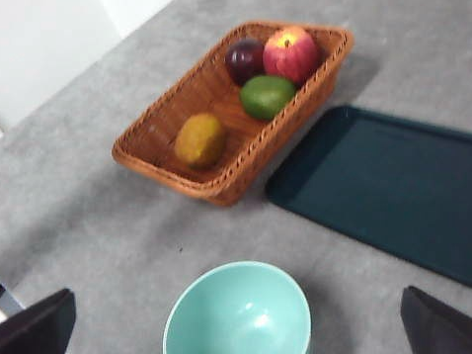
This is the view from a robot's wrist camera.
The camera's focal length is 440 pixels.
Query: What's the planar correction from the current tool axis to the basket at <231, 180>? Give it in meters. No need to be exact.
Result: 0.01 meters left, 0.08 meters down
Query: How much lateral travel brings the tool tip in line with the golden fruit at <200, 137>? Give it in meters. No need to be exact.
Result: 0.04 meters left
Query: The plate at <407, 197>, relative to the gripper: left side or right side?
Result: right
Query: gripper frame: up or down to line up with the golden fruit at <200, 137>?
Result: down
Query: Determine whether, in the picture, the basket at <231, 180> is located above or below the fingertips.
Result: above
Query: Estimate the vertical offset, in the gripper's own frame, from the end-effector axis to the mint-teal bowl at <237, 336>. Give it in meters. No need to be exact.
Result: 0.19 meters down
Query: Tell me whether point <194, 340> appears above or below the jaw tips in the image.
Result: below
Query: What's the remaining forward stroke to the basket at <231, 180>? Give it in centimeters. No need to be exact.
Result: 32 centimeters
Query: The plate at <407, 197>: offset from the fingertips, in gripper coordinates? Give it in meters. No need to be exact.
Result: 0.17 meters right, 0.09 meters down, 0.30 meters forward
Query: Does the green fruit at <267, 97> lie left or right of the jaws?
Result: right
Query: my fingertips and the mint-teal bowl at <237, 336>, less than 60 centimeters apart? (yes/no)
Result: yes
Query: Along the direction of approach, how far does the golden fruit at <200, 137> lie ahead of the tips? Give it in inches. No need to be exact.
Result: 16 inches
